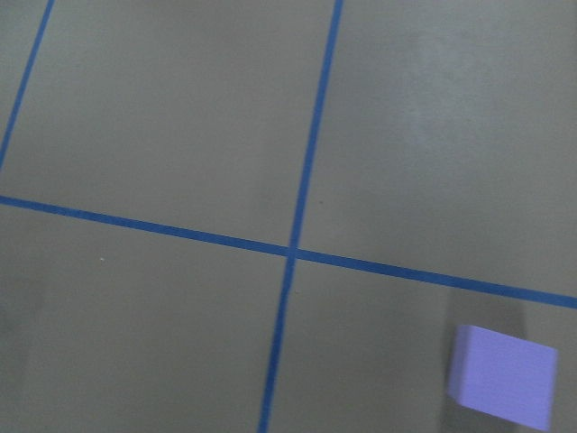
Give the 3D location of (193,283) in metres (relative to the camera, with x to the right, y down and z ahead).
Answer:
(-0.103, 0.074, 0.450)

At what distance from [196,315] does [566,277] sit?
361 millimetres

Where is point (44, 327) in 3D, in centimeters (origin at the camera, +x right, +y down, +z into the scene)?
(-27.8, 12.8, 47.2)

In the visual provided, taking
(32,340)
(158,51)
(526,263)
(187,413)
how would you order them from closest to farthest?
(526,263) → (187,413) → (32,340) → (158,51)

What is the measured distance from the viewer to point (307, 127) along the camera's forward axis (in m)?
0.464

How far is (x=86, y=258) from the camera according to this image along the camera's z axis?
48.0cm

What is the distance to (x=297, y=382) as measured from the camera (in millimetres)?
407

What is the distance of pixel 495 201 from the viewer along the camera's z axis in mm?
408

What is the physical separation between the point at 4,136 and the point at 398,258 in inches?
20.44

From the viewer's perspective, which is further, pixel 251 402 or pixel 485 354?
pixel 251 402

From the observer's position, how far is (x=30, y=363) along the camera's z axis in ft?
1.529

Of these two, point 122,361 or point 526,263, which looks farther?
point 122,361

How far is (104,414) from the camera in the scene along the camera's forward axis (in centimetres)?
43.6

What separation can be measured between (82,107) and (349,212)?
364 millimetres

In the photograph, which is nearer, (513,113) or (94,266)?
(513,113)

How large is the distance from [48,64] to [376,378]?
56.5 centimetres

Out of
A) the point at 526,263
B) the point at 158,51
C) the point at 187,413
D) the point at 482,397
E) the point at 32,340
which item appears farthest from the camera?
the point at 158,51

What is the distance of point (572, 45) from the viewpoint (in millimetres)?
427

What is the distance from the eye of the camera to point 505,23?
0.446m

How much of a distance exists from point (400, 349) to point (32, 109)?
0.536 meters

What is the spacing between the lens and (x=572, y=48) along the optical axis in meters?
0.427

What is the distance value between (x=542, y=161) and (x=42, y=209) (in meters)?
0.559

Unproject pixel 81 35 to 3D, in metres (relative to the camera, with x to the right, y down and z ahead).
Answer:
(-0.278, -0.241, 0.557)
